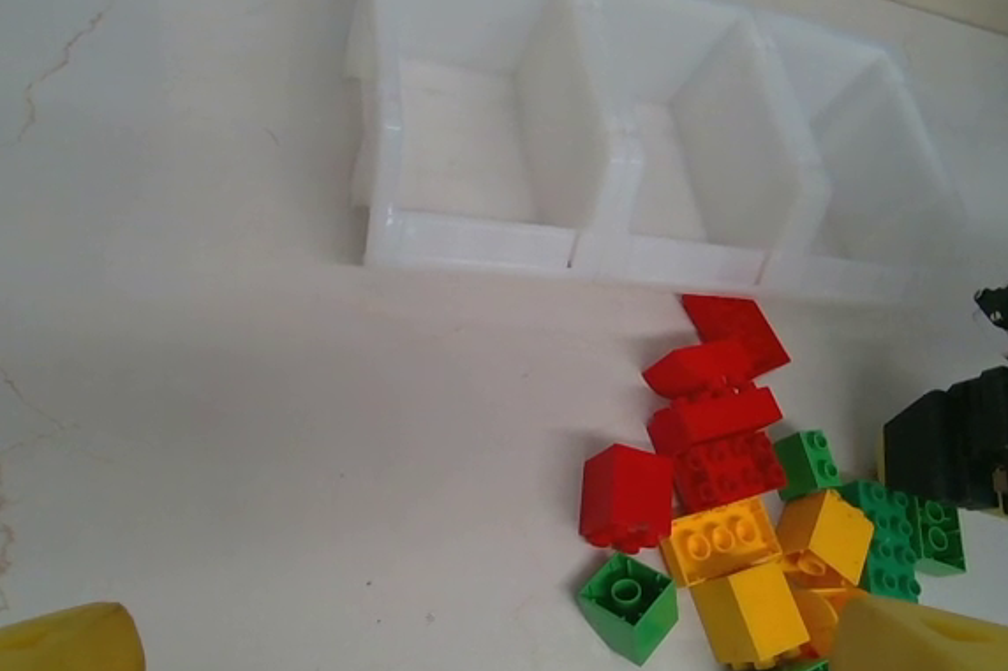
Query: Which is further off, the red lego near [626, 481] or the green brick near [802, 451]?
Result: Ranking the red lego near [626, 481] and the green brick near [802, 451] by depth, the farther comes out as the green brick.
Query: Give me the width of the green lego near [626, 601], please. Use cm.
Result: Width-wise, the green lego near [626, 601] comes in at 4 cm.
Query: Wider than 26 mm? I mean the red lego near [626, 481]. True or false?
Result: True
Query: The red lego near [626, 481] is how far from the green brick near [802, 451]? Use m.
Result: The red lego near [626, 481] lies at a distance from the green brick near [802, 451] of about 0.12 m.
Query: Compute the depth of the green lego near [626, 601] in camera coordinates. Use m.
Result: From where the picture was taken, the green lego near [626, 601] is about 0.30 m away.
